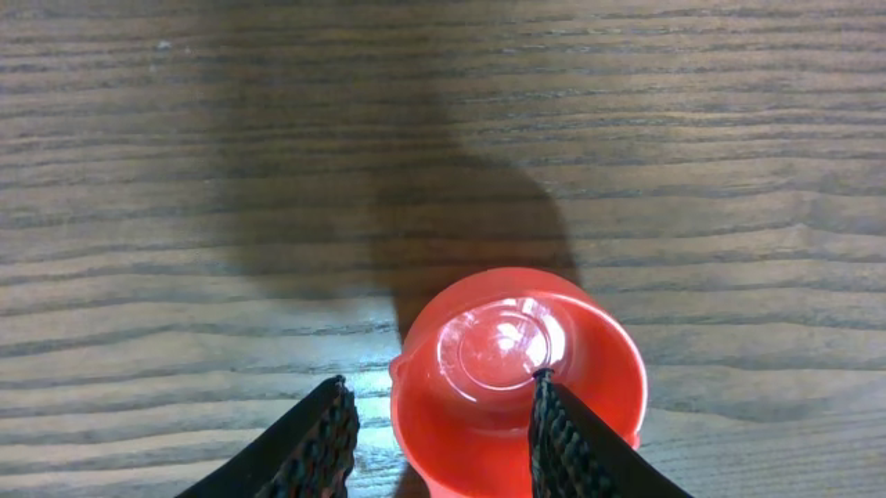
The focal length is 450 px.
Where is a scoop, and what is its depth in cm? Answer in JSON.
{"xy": [512, 324], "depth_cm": 13.1}
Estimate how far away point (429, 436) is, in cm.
12.1
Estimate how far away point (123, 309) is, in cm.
13.2
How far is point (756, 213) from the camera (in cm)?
14.3
